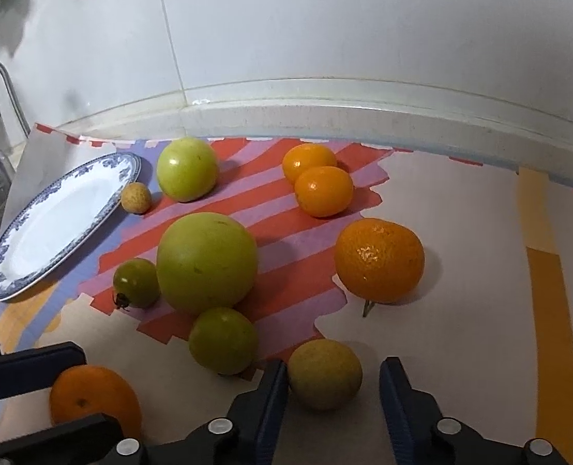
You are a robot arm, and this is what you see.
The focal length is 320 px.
- the small brown fruit at (136,197) camera range (centimetres): 23
- the mandarin at (379,259) camera range (centimetres): 12
- the white tiled wall at (381,29) camera range (centimetres): 19
- the small yellow-brown fruit at (325,373) camera range (centimetres): 10
- the coloured foam mat at (484,287) camera range (centimetres): 14
- pixel (121,78) camera range (centimetres): 32
- more distant of the big green apple at (206,261) / pixel (256,307): pixel (256,307)
- additional distance pixel (178,122) beyond pixel (390,108) (centimetres): 9
